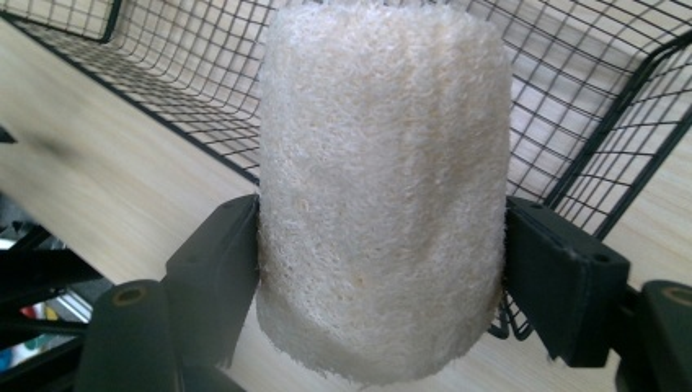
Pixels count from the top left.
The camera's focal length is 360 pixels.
**Question:** what depth is the spot at pixel <402, 355> at
Report lengths in meters. No need to be exact. Format: JSON
**Answer:** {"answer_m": 0.08}

**Question:** Does the camera see the spot at pixel <43, 177> at a greater distance than the spot at pixel <436, 351>? Format: JSON
**Answer:** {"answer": true}

**Question:** In the actual world, the spot at pixel <554, 187> is how far from the spot at pixel <178, 191>? Report lengths in meters. No need to be exact. Format: JSON
**Answer:** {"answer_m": 0.28}

**Question:** Tell me the distance from the viewpoint to the spot at pixel <554, 187>. Report lengths in meters. No need to be exact. Format: JSON
**Answer:** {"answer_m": 0.20}

**Question:** How far from the camera would you say the spot at pixel <619, 100> is? Report lengths in meters. No need to be exact. Format: JSON
**Answer:** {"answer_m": 0.19}

**Question:** Need depth of the spot at pixel <634, 164> from the camera. Report lengths in meters. No need to be exact. Format: JSON
**Answer:** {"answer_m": 0.19}

**Question:** Looking at this photo, what's the depth of the spot at pixel <178, 191>? Report lengths in meters. No need to be exact. Format: JSON
**Answer:** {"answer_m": 0.30}

